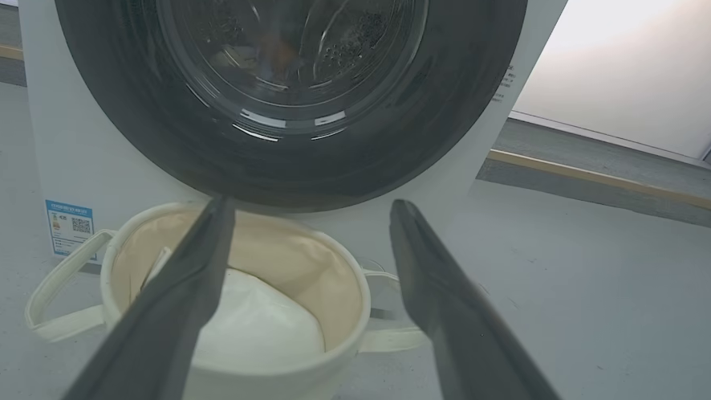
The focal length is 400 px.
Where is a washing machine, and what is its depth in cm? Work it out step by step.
Location: (286, 34)
Edges: (26, 78), (526, 78)
Size in the image = 526 - 26 = 500 px
Actual size ≈ 60.5 cm
Distance from the camera = focal length × actual size / size in the image = 400 × 60.5 / 500 = 48.4 cm
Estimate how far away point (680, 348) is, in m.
0.820
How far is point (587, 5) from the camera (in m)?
1.328
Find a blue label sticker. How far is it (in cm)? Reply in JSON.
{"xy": [69, 218], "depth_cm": 60.2}
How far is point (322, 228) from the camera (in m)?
0.611
